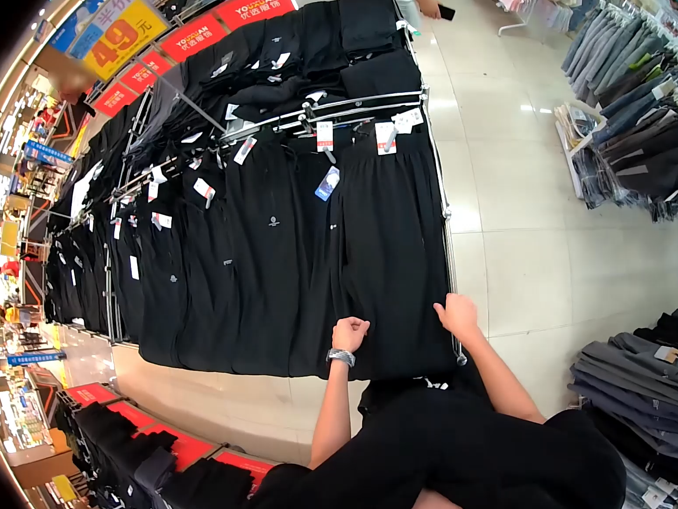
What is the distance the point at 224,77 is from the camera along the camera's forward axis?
31.65 inches

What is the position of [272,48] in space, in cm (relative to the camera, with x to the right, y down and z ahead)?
(-31.8, -89.9, 90.3)

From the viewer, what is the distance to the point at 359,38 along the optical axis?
76.3 centimetres

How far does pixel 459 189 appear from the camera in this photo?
4.815 ft

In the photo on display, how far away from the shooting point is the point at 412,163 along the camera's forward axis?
638mm

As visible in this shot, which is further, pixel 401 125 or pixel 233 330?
pixel 233 330

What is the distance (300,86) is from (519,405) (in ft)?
3.30

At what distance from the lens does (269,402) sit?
5.327 ft

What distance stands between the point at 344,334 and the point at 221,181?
650 mm

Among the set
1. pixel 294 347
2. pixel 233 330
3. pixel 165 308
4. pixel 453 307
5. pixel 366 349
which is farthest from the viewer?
pixel 165 308

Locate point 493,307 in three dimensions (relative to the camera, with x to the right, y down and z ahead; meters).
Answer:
(0.881, 0.302, 1.346)

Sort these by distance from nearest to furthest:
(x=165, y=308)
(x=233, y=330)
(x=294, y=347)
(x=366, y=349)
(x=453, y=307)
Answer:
(x=453, y=307) < (x=366, y=349) < (x=294, y=347) < (x=233, y=330) < (x=165, y=308)

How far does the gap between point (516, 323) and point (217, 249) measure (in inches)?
62.18

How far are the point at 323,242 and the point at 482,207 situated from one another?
114.3 centimetres

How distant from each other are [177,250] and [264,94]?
2.081ft

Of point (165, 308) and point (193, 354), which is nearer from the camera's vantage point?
point (193, 354)

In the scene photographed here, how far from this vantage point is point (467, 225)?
4.632ft

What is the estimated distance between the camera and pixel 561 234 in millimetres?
1293

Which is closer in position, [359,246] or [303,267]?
[359,246]

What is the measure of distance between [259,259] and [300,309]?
0.22 meters

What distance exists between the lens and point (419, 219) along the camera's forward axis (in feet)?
2.07

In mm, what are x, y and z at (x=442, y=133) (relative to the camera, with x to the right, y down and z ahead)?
(669, -811, 1570)

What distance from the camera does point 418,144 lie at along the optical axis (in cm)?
64.7
